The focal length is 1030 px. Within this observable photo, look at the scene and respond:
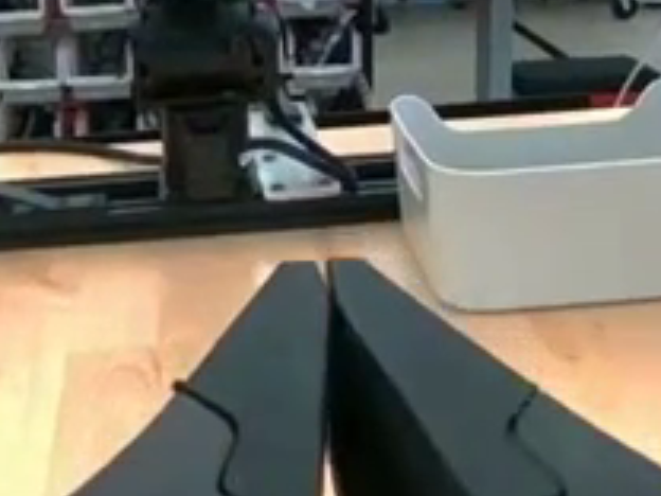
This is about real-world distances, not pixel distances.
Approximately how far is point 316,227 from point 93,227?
0.14 metres

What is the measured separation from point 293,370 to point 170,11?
0.54 m

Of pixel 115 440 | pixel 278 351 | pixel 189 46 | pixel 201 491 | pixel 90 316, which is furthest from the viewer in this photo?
pixel 189 46

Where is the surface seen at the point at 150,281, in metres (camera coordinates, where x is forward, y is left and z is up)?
(0.591, 0.105, -0.019)

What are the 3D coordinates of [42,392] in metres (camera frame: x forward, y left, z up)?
(0.488, 0.138, -0.069)

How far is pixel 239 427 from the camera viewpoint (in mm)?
69

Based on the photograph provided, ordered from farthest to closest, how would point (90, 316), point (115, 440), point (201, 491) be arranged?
point (90, 316) → point (115, 440) → point (201, 491)

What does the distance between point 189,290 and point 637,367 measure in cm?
23.5

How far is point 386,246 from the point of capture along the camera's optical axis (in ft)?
2.07

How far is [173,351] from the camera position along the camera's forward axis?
1.710 feet

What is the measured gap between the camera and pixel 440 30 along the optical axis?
3.96 m

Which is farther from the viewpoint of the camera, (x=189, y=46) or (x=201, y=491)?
(x=189, y=46)

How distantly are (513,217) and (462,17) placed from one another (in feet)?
12.16

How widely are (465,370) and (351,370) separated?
0.01 metres

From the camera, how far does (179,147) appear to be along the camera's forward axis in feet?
2.08

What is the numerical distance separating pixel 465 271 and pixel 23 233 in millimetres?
273

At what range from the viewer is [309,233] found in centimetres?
64.7

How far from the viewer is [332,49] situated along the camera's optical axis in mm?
2321

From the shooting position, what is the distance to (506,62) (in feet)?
8.71

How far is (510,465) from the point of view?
0.07m

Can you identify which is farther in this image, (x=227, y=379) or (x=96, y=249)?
(x=96, y=249)

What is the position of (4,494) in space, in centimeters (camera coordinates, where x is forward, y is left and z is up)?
(41.8, 13.3, -10.0)
